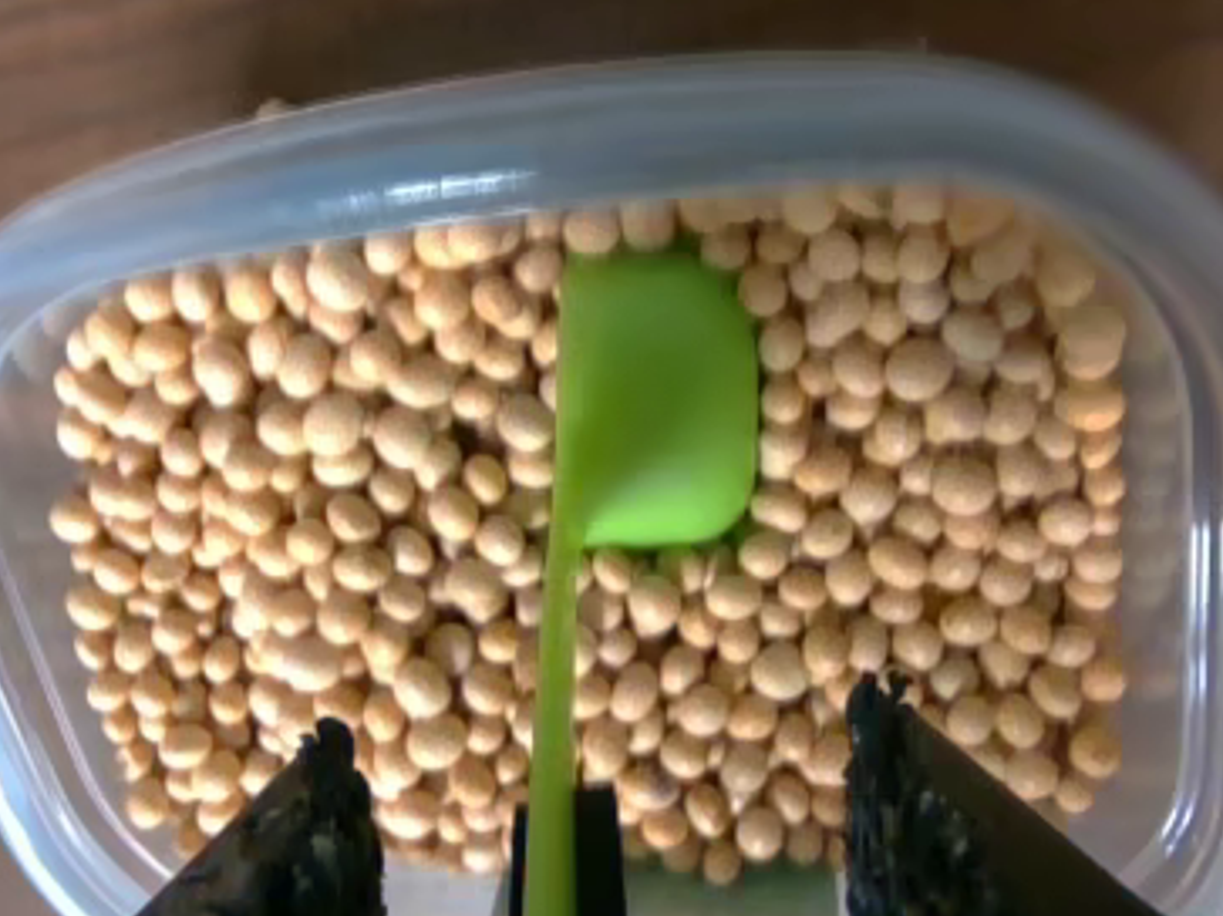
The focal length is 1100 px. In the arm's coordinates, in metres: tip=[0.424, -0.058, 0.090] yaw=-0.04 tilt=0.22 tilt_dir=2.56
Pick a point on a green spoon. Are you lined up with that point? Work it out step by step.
Green spoon: at (655, 415)
Going straight down, the gripper lands at: (646, 580)
Offset right in the picture ≈ 0.000 m
Offset up in the picture ≈ 0.024 m
Picture right, in the arm's axes = (cos(yaw), sin(yaw)) = (cos(-0.04), sin(-0.04)) = (0.999, -0.040)
Picture up, in the arm's axes = (-sin(yaw), cos(yaw)) = (0.040, 0.999)
Move = offset right * picture right + offset up * picture up = 0.000 * (0.999, -0.040) + 0.024 * (0.040, 0.999) = (0.001, 0.024) m
Goal = tip + move = (0.424, -0.058) + (0.001, 0.024) = (0.425, -0.034) m
Length of the move = sqrt(0.001^2 + 0.024^2) = 0.024 m
Lined up (within 0.02 m)? 0.024 >= 0.02, so no
